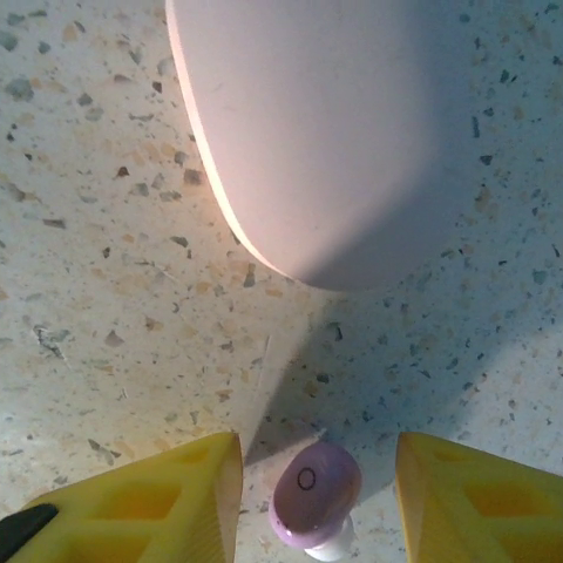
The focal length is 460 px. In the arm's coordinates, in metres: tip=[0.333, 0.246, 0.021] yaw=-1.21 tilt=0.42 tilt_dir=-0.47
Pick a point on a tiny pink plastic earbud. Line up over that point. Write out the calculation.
Tiny pink plastic earbud: at (317, 492)
Going straight down, the gripper lands at: (319, 456)
Gap right in the picture ≈ -0.002 m
Gap up in the picture ≈ -0.005 m
Picture right, in the arm's axes = (cos(yaw), sin(yaw)) = (cos(-1.21), sin(-1.21)) = (0.353, -0.936)
Picture up, in the arm's axes = (-sin(yaw), cos(yaw)) = (0.936, 0.353)
Move = gap right × picture right + gap up × picture up = -0.002 × (0.353, -0.936) + (-0.005) × (0.936, 0.353) = (-0.005, 0.000) m
New position = tip + move = (0.333, 0.246) + (-0.005, 0.000) = (0.328, 0.246) m
Length of the move = √((-0.005)² + 0.000²) = 0.005 m
Lined up before the move (within 0.02 m)? 0.005 < 0.02, so yes
